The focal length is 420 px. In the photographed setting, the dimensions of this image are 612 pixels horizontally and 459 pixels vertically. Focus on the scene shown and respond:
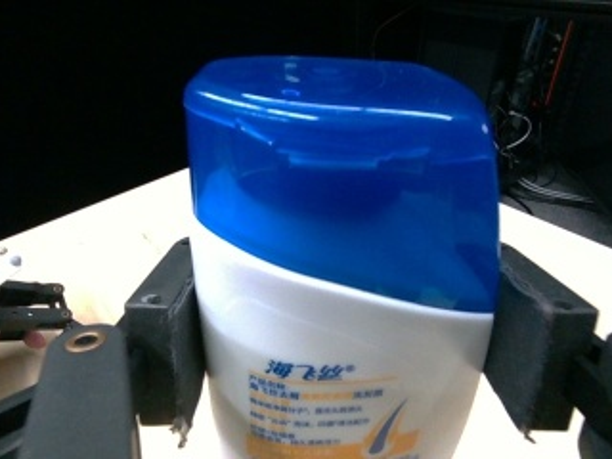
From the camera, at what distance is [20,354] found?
0.341m

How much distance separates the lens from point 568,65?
1.552 m

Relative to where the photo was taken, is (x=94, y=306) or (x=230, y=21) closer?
(x=94, y=306)

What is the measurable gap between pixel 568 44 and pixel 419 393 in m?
1.857

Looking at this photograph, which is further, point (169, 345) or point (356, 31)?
point (356, 31)

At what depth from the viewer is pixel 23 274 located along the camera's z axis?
1.393ft

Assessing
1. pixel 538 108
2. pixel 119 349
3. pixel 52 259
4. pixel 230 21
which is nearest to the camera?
pixel 119 349

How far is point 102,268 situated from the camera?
42.5 centimetres

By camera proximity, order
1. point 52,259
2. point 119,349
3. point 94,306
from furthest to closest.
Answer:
1. point 52,259
2. point 94,306
3. point 119,349

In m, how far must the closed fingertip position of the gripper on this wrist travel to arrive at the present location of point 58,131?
0.865

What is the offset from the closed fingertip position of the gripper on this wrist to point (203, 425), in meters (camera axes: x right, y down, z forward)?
(-0.078, 0.130, 0.176)

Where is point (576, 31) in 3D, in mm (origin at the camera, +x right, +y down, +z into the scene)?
(963, -706, 1488)

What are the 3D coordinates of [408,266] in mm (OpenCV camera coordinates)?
(16, 6, 67)

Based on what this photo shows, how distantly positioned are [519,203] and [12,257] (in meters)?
1.716

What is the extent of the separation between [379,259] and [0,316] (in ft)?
1.052

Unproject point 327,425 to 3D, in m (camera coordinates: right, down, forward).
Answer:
(0.004, 0.035, 0.073)

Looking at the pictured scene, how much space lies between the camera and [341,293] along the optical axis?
66 millimetres

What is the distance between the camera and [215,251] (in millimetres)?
70

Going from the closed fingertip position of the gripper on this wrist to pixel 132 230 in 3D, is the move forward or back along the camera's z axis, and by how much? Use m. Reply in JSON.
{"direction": "forward", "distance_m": 0.365}

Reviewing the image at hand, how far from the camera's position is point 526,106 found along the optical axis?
1583 mm

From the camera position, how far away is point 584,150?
1.516 meters

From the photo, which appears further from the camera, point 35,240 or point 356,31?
point 356,31

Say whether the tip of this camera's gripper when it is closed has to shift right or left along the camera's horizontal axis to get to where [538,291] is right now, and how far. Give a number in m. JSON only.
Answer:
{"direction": "right", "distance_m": 0.034}

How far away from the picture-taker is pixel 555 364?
0.231 ft

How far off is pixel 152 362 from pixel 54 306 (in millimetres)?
299

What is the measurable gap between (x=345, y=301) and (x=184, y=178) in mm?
537

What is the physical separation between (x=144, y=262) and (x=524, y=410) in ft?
1.347
